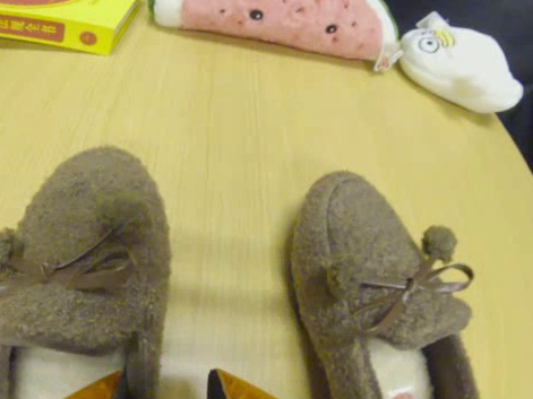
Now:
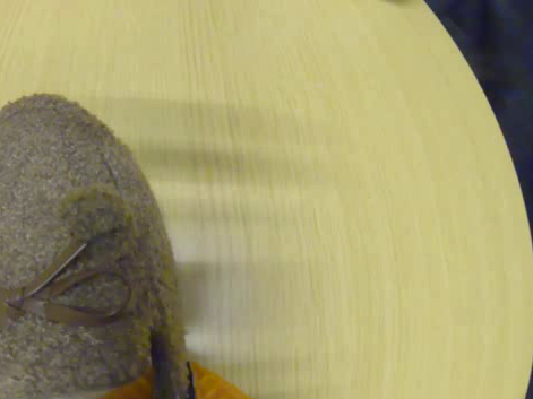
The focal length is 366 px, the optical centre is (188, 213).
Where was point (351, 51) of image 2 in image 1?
[464, 166]
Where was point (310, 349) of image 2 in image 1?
[469, 367]
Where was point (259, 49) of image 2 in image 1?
[418, 161]
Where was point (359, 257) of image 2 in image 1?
[487, 307]
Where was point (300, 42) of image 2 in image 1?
[437, 158]
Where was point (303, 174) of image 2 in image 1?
[456, 251]
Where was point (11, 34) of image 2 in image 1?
[255, 115]
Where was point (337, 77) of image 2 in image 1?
[461, 185]
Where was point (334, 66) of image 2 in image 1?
[458, 177]
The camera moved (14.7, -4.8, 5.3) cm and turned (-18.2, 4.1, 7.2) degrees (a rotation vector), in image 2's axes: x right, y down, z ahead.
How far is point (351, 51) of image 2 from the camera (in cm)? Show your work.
In image 1: (464, 166)
Lens distortion: too large to triangulate
Depth by eye ≈ 26.7 cm
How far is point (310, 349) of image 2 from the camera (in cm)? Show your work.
In image 1: (469, 367)
Lens distortion: too large to triangulate
Depth by eye ≈ 18.7 cm
